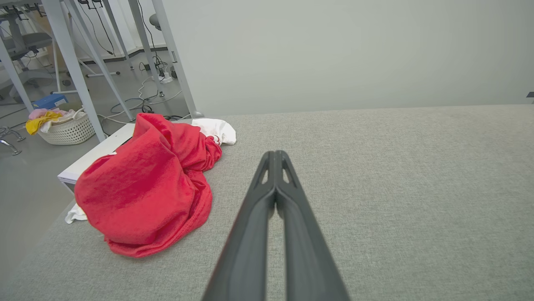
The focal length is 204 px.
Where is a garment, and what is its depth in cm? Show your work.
Pixel: (146, 188)
Edges: (122, 254), (169, 121)
Size in the image = sqrt((169 - 122)^2 + (254 - 121)^2) = 141 px
Physical size ≈ 16.5 cm
Depth = focal length * physical size / size in the image = 204 * 16.5 / 141 = 23.9 cm
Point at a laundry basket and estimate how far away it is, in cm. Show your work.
Pixel: (66, 127)
Edges: (61, 121), (73, 144)
Size in the image = sqrt((73 - 61)^2 + (144 - 121)^2) = 26 px
Physical size ≈ 14.0 cm
Depth = focal length * physical size / size in the image = 204 * 14.0 / 26 = 109.8 cm
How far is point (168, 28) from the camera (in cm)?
58.2
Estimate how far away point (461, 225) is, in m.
0.216
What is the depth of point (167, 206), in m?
0.225
